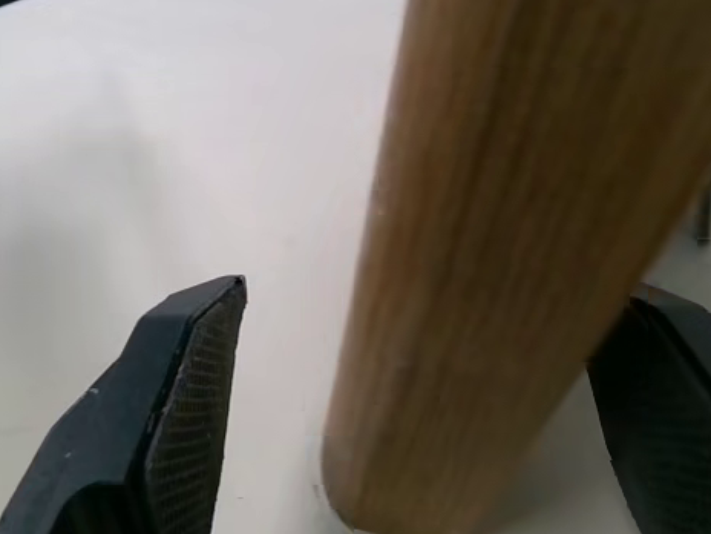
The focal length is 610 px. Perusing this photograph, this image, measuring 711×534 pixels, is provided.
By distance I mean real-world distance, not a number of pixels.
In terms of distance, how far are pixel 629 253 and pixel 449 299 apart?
0.02m

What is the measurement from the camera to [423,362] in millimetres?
74

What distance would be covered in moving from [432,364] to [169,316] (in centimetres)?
3.3

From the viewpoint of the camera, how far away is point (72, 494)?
2.23 inches

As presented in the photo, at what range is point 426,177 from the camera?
61 millimetres

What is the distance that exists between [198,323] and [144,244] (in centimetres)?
13.1

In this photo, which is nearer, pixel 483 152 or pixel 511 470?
pixel 483 152

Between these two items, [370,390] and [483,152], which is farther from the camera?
[370,390]

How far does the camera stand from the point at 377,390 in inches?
3.19

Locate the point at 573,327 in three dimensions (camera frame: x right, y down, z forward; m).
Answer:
(0.025, 0.007, 0.070)

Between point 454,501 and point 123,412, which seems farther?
point 454,501

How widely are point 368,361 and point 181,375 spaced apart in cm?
2.4

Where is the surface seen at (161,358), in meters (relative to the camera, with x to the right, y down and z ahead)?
(-0.022, 0.010, 0.069)

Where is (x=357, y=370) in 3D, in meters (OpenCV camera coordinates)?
(0.000, 0.014, 0.083)

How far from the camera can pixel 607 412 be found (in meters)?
0.08

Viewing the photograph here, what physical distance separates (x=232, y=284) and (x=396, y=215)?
0.095ft

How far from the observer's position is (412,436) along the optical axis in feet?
0.27

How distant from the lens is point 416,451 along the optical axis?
8.6 centimetres

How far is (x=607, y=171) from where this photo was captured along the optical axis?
5.8 centimetres

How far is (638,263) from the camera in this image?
0.07 meters

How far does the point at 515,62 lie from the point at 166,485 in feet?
0.18
